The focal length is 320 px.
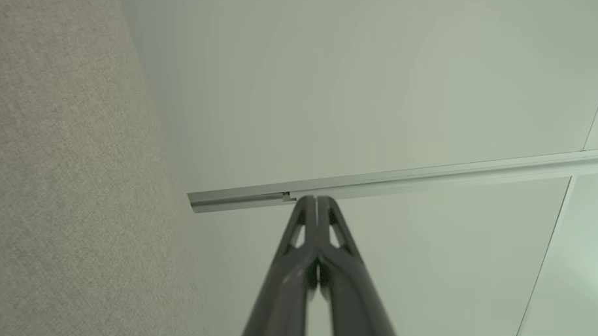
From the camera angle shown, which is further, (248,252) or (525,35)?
(248,252)

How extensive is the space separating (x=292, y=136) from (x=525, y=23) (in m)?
0.520

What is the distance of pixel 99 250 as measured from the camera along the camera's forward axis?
240 mm

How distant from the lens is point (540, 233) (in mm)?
798

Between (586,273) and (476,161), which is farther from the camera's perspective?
(586,273)

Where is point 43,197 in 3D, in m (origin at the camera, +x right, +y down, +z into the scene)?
(-0.153, 0.018, 0.199)

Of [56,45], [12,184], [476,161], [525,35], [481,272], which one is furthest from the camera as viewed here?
[481,272]

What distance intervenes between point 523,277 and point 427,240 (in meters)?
0.342

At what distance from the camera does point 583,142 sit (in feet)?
2.279

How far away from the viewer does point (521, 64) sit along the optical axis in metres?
0.629

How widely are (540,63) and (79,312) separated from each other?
82.8cm

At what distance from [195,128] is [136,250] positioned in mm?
458

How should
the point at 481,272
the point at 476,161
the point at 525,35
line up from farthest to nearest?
the point at 481,272, the point at 476,161, the point at 525,35

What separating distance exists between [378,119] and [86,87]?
0.550 m

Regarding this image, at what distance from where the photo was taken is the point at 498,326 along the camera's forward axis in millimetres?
950

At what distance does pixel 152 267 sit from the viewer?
1.021 feet

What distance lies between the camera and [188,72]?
66.1 cm

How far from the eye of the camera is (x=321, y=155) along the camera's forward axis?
0.733m

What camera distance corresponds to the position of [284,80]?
666 mm

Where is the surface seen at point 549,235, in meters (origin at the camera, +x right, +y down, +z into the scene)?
(0.682, 0.183, 0.802)

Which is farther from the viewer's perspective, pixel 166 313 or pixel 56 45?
pixel 166 313

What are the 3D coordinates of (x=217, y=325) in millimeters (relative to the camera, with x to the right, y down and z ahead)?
(-122, 238, 483)

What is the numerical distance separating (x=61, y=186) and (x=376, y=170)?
2.060ft
